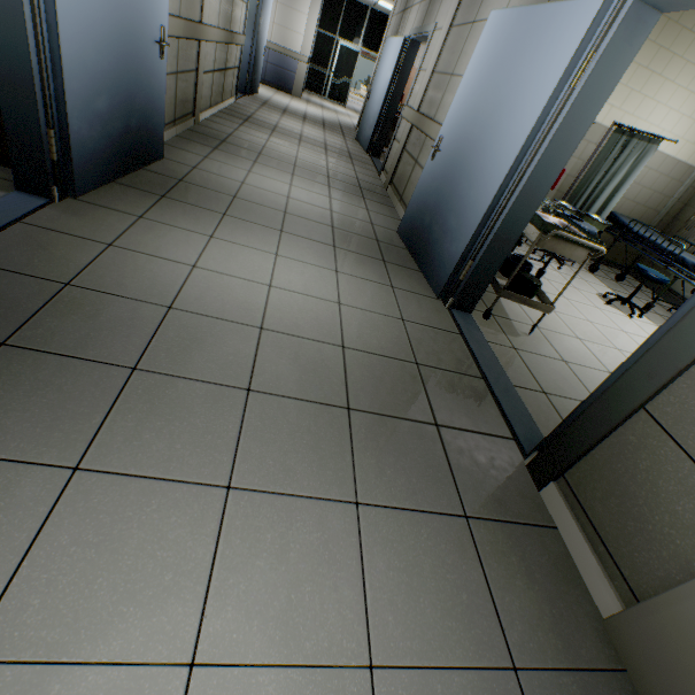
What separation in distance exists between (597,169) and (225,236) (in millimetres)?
5635

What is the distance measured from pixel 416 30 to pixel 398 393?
7144 millimetres

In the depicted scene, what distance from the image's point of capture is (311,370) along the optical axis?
78.3 inches

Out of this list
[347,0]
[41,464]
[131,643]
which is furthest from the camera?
[347,0]

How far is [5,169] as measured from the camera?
2541 mm

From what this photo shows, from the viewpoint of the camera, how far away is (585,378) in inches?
119

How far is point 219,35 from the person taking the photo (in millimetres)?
5307

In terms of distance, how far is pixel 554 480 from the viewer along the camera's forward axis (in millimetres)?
1798

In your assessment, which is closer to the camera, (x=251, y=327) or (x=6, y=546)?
(x=6, y=546)

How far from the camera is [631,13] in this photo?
2.01 metres

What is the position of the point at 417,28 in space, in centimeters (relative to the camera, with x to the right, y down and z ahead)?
(119, -544, 625)

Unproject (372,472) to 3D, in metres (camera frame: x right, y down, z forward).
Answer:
(0.11, 0.55, 1.61)

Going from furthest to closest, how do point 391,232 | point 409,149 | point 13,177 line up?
point 409,149
point 391,232
point 13,177

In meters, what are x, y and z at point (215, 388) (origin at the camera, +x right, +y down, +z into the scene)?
(-0.61, 0.19, 1.67)

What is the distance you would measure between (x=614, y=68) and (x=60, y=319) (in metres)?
3.29

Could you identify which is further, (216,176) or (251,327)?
(216,176)

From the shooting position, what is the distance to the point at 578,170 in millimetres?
5938

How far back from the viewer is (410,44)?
6.71 m

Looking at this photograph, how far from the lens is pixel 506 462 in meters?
1.94

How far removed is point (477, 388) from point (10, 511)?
226 centimetres

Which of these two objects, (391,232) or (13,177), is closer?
(13,177)

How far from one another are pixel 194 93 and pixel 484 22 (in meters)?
3.65

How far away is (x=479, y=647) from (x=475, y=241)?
2.54 m
